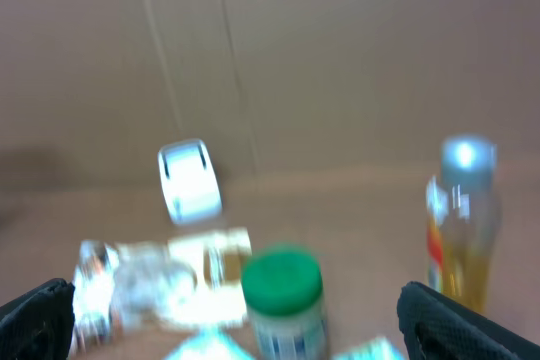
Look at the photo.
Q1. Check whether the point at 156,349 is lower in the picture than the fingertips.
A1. yes

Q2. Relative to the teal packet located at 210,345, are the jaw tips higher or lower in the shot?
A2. higher

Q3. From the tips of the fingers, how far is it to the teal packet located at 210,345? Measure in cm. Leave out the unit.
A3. 21.3

